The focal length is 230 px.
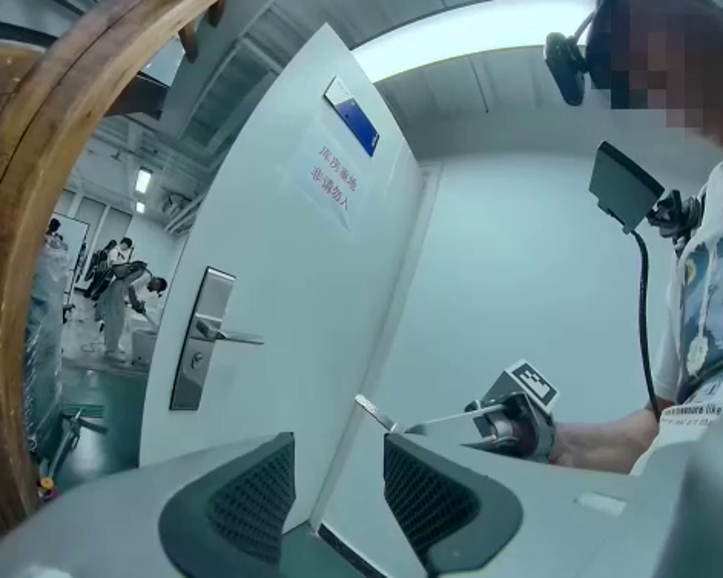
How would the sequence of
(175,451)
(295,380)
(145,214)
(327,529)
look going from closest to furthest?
1. (175,451)
2. (295,380)
3. (327,529)
4. (145,214)

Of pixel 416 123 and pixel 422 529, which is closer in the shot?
pixel 422 529

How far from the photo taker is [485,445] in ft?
0.524

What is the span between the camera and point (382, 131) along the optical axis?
2.829 feet

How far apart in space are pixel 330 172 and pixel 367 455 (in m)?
1.147

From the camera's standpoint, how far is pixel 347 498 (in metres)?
0.854

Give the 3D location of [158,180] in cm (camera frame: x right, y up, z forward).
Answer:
(-318.5, 188.9, 285.1)

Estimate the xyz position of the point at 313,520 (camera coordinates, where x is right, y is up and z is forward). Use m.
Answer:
(-0.233, -1.232, 0.860)

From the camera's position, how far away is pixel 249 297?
52.0 cm

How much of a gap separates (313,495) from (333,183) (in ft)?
4.521

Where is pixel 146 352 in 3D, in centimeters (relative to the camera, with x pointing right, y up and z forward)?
(-300.3, -80.0, 238.1)

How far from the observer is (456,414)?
0.812 meters

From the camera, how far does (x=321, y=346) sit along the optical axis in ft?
2.506

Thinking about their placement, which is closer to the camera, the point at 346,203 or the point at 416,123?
the point at 346,203

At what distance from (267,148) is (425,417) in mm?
1064

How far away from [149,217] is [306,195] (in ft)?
16.476

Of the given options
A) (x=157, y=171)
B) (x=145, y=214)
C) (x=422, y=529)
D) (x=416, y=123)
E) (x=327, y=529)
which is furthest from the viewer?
(x=145, y=214)

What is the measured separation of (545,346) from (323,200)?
935 millimetres

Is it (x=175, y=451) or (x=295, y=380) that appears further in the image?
(x=295, y=380)

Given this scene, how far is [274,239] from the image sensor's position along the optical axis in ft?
1.823

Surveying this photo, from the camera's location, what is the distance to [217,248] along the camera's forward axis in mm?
442

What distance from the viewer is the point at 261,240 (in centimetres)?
52.7

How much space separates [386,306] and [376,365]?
0.914 feet
